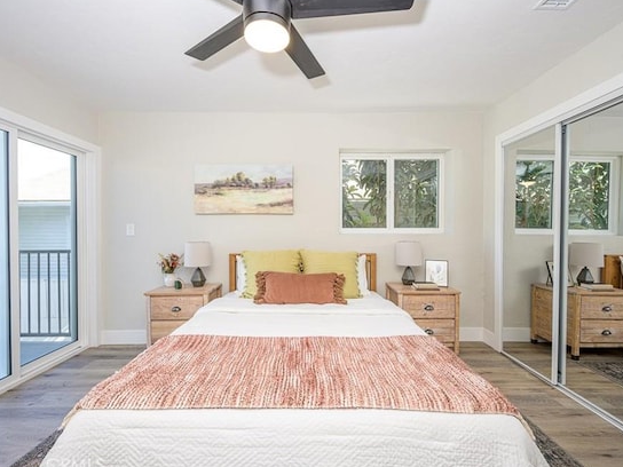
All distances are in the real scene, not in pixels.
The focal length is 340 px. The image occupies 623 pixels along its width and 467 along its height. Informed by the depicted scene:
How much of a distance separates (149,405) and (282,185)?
258 cm

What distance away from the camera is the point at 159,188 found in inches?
140

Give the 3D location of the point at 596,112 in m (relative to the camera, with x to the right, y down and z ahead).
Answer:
(1.92, -0.82, 2.32)

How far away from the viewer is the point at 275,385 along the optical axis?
1359 mm

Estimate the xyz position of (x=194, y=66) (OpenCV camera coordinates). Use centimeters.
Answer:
(-89, -126, 257)

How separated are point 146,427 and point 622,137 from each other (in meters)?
2.95

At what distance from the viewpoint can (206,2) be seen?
6.04ft

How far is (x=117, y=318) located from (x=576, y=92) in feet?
14.7

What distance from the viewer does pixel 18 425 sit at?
2.11 metres

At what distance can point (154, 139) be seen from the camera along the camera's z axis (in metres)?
3.56

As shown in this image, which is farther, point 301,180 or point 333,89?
point 301,180

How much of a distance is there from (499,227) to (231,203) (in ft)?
8.81

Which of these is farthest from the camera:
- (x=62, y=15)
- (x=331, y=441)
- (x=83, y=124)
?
(x=83, y=124)

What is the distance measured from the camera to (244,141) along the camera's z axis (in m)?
3.56

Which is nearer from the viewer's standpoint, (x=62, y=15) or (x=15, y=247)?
(x=62, y=15)

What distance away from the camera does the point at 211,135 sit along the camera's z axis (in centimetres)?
356

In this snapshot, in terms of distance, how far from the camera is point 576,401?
96.3 inches

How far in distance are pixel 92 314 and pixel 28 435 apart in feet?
5.33

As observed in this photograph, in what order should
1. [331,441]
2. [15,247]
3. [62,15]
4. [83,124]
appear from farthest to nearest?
[83,124]
[15,247]
[62,15]
[331,441]

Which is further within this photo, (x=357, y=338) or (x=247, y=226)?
(x=247, y=226)

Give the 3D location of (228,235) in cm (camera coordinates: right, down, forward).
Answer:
(-87, 2, 358)

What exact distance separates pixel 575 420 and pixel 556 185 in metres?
1.63

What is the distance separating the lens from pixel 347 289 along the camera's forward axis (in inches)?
120
